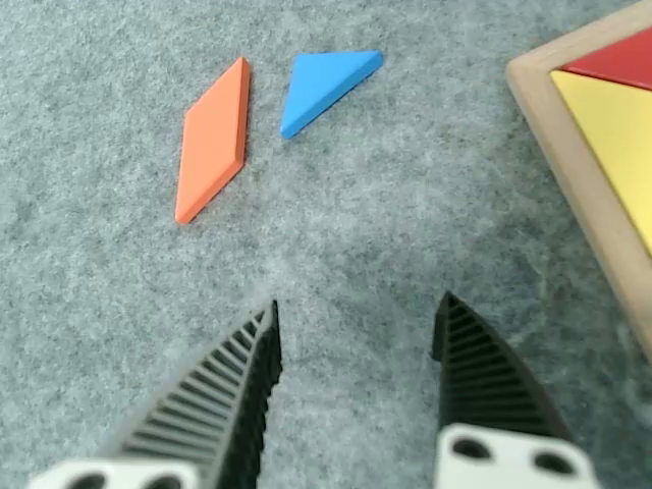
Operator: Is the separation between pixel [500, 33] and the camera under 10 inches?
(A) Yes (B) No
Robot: (A)
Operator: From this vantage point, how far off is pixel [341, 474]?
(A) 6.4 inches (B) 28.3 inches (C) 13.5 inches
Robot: (A)
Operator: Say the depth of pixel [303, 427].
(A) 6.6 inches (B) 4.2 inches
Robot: (A)
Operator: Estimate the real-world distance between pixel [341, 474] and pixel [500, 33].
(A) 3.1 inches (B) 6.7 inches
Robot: (B)
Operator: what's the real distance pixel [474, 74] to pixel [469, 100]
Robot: 0.4 inches
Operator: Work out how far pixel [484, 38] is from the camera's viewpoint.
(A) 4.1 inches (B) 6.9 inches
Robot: (B)
